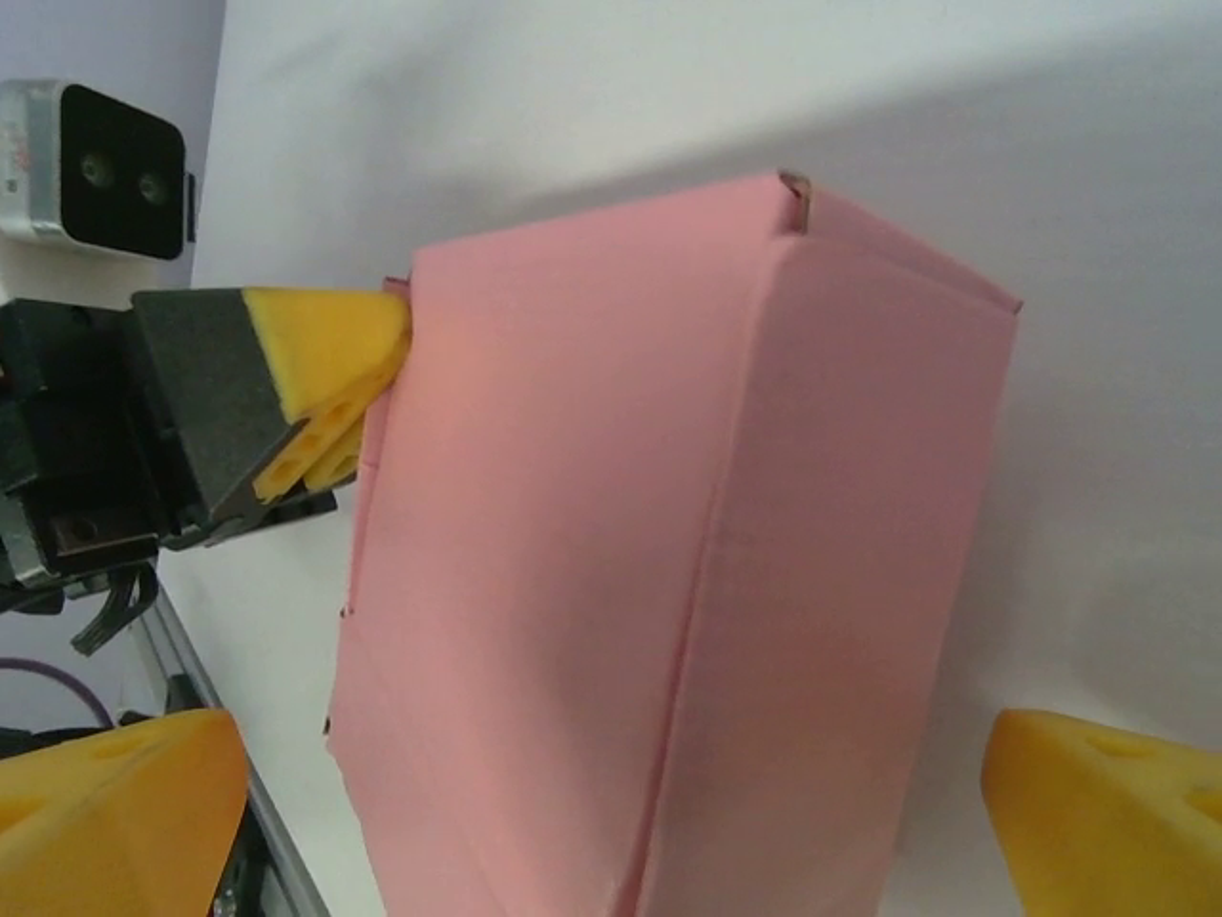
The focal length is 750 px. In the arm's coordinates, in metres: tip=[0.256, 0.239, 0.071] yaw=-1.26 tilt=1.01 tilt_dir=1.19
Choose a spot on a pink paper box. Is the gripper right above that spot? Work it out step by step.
Pink paper box: pixel (680, 434)
Where the gripper would land: (622, 741)
Gap right in the picture ≈ 0.013 m
Gap up in the picture ≈ 0.038 m
Picture right, in the arm's axes = (cos(yaw), sin(yaw)) = (cos(-1.26), sin(-1.26)) = (0.306, -0.952)
Picture up, in the arm's axes = (-sin(yaw), cos(yaw)) = (0.952, 0.306)
Move = gap right × picture right + gap up × picture up = 0.013 × (0.306, -0.952) + 0.038 × (0.952, 0.306) = (0.040, -0.001) m
Goal = tip + move = (0.256, 0.239) + (0.040, -0.001) = (0.296, 0.238) m
Distance to move = √(0.040² + (-0.001)²) = 0.040 m
Lined up (within 0.02 m)? 0.040 ≥ 0.02, so no
